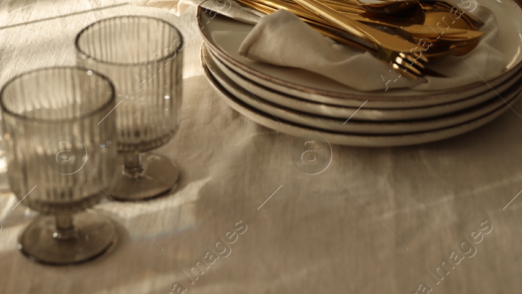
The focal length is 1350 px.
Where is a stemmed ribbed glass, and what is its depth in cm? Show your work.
Pixel: (61, 160)
Opposite edges: (54, 67), (69, 262)
Size in pixels = sqrt((69 - 54)^2 + (262 - 67)^2) = 196 px
Physical size ≈ 13.0 cm
Distance from the camera = focal length * physical size / size in pixels = 1350 * 13.0 / 196 = 89.5 cm
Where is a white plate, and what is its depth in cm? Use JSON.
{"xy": [343, 95], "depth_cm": 98.6}
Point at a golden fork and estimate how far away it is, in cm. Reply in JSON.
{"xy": [367, 32], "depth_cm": 105.4}
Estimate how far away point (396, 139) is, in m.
1.000
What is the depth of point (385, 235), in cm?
94.8
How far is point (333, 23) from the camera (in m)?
1.089
